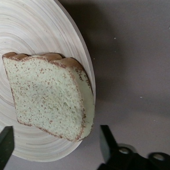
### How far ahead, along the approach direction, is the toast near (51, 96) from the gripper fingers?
Approximately 4.9 centimetres.

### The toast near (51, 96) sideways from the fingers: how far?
For the toast near (51, 96): 0.9 centimetres to the left.

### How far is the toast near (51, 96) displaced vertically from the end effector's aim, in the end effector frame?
Estimate: 2.0 centimetres up.

